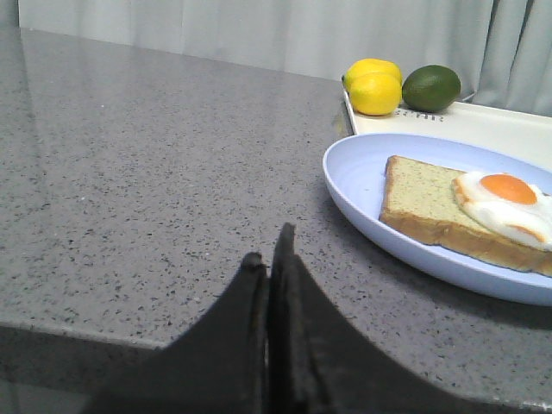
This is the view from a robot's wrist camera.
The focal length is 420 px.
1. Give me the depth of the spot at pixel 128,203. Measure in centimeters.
The spot at pixel 128,203 sits about 28.6 cm away.
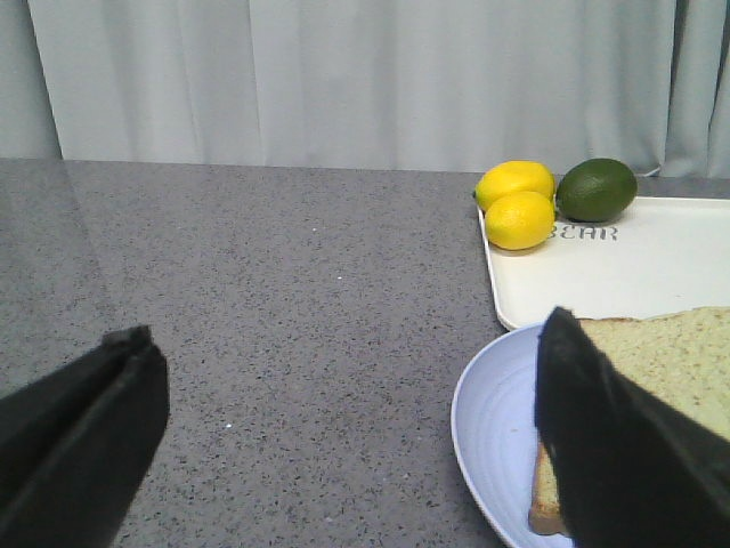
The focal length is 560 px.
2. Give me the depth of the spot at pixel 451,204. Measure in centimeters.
The spot at pixel 451,204 sits about 66.7 cm away.
